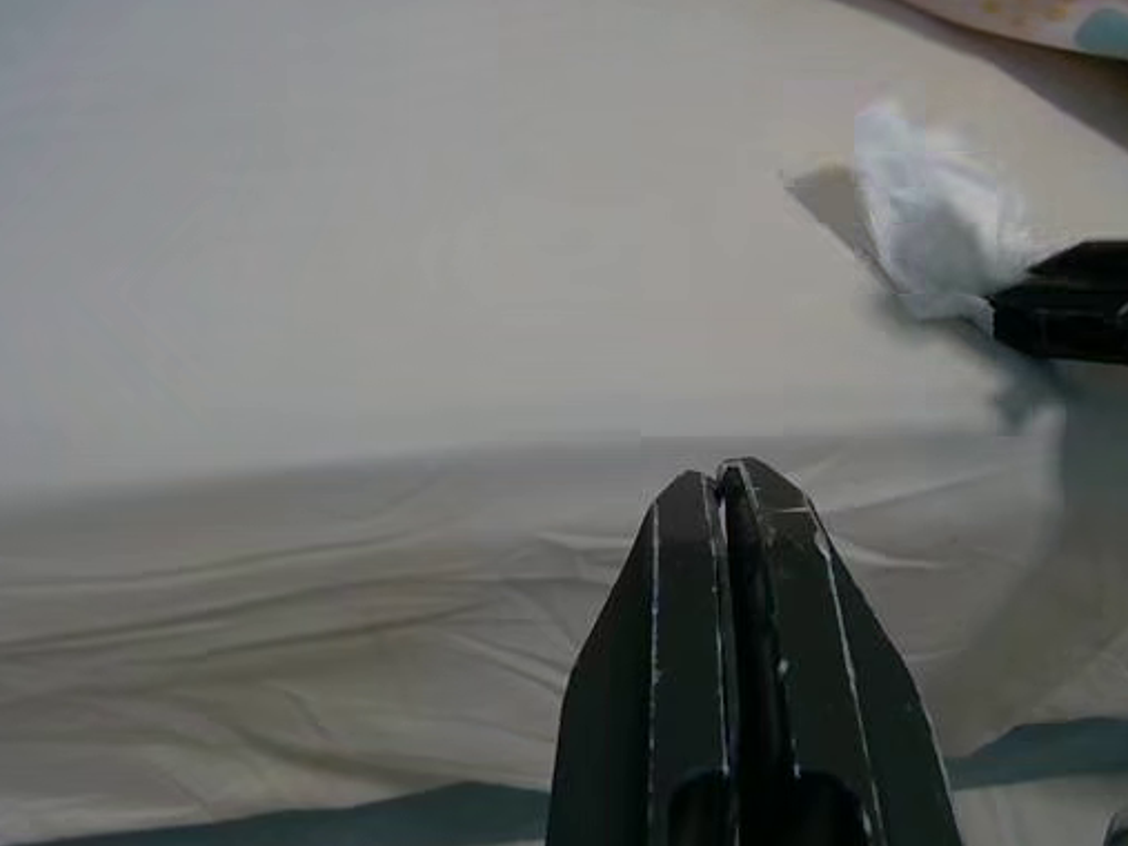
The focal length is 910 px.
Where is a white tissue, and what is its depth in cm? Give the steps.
Location: (948, 232)
Endpoints: (855, 153), (1000, 286)
Size in the image = √((1000 - 855)² + (286 - 153)²) = 197 px
Real size ≈ 7.5 cm
Depth = focal length × real size / size in the image = 910 × 7.5 / 197 = 34.6 cm
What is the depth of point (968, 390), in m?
0.309
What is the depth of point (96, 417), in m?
0.273
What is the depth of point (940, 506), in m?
0.308
